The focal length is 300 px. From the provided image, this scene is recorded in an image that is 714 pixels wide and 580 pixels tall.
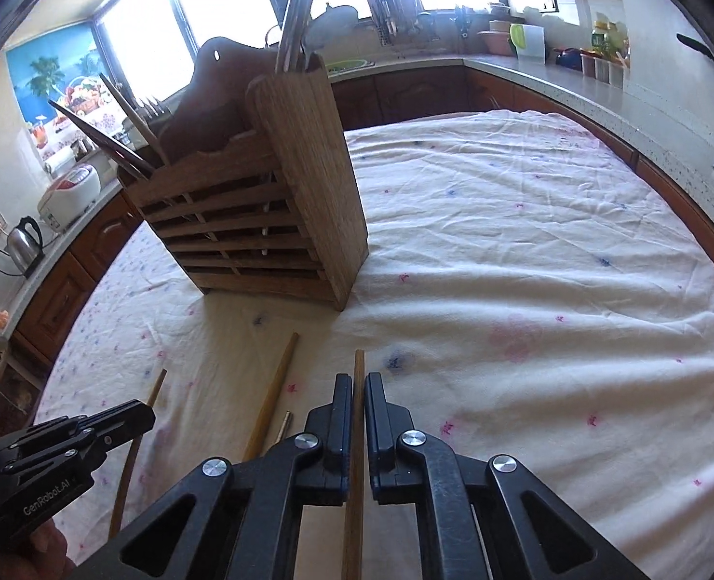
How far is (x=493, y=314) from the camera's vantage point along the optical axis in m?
0.152

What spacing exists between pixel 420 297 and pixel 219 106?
6.94 inches

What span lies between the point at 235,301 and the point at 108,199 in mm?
1165

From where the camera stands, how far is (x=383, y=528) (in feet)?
0.308

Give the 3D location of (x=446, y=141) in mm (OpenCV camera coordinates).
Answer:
(109, -183, 321)

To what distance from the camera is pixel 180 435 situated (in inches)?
5.64

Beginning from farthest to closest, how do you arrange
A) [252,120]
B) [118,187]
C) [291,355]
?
[118,187], [291,355], [252,120]

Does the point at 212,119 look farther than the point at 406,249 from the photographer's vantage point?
No

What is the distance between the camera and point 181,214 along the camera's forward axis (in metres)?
0.160

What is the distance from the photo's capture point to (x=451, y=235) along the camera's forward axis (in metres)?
0.205

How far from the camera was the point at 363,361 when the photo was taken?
144 millimetres

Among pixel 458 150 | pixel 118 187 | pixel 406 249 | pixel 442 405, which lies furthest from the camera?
pixel 118 187

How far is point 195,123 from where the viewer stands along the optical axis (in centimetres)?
13.1

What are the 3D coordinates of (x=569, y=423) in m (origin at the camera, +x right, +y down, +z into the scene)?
(0.099, 0.060, 0.101)

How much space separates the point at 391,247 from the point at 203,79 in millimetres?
183

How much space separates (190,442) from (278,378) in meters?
0.071

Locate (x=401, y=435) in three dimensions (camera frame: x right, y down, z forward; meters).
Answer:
(0.012, 0.038, 0.071)

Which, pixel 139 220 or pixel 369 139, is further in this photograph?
pixel 139 220

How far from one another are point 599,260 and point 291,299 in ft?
0.717

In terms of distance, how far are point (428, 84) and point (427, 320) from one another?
1.136 m

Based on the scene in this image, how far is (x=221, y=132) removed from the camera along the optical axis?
5.67 inches

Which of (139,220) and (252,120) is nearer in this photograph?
(252,120)

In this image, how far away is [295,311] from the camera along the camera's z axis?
0.626 feet
